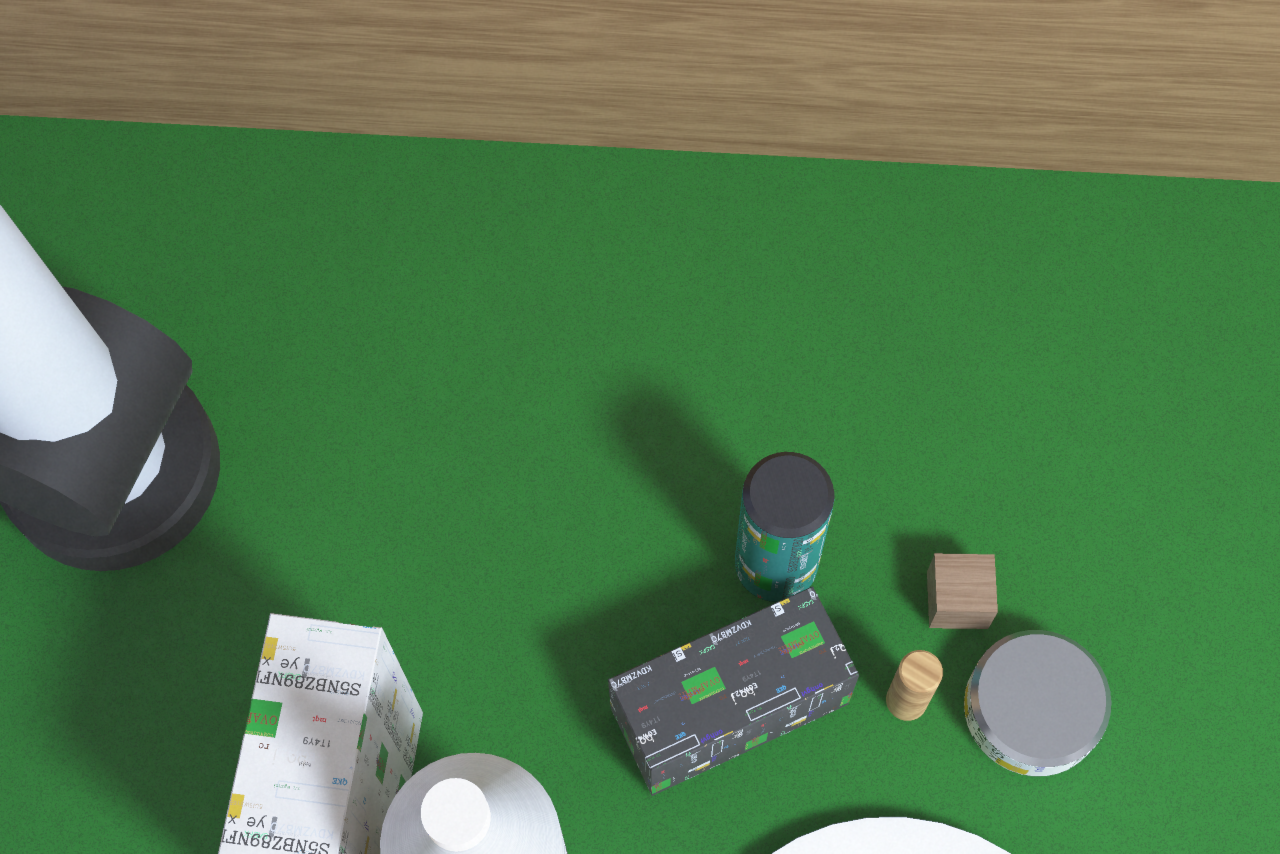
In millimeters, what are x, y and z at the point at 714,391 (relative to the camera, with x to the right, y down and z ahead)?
(50, -24, 1270)

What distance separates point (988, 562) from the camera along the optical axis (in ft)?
3.885

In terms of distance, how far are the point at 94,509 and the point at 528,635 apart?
0.277 meters

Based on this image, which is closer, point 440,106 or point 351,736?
point 351,736

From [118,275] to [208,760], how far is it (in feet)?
1.137

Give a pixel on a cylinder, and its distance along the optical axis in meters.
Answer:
(914, 685), 1.119 meters

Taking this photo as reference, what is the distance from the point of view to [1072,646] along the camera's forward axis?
1166 millimetres

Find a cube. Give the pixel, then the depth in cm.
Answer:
(962, 591), 117.7 cm

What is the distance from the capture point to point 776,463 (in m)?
1.107

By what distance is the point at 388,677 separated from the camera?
3.453 feet

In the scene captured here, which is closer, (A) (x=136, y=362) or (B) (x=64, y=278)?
(A) (x=136, y=362)

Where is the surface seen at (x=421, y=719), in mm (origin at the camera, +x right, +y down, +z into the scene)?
(-136, 182, 1187)

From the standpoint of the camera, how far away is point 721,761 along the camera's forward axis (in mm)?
1169

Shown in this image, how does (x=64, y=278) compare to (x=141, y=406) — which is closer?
(x=141, y=406)

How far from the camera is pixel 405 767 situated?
114.8cm

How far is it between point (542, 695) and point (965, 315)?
0.383 meters

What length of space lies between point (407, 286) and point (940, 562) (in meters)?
0.406

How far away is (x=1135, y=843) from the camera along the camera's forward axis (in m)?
1.155

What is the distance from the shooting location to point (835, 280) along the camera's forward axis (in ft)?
4.266
